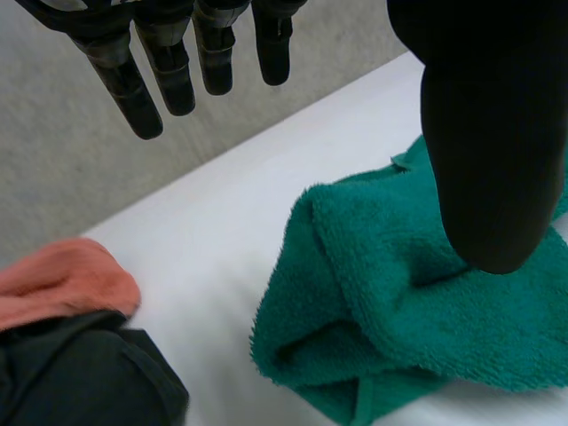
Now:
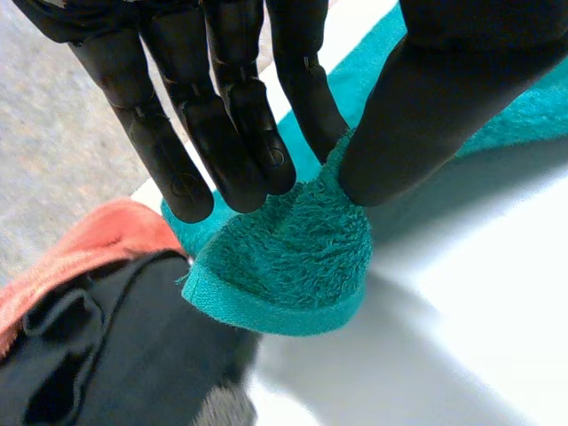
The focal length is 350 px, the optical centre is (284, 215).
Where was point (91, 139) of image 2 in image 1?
[68, 162]
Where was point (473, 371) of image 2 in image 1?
out of view
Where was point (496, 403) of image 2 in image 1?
out of view
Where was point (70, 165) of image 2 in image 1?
[38, 183]
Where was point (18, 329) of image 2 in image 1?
out of view
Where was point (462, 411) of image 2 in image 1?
out of view
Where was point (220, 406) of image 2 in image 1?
out of view
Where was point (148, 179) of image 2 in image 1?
[116, 212]
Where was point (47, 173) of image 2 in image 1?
[10, 186]
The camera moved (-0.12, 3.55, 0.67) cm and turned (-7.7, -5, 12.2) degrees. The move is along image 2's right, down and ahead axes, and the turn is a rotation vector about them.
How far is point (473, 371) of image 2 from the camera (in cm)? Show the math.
In image 1: out of view, so can't triangulate
Depth by eye ≈ 14.6 cm
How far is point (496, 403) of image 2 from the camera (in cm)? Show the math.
In image 1: out of view, so can't triangulate
Depth by eye ≈ 13.7 cm
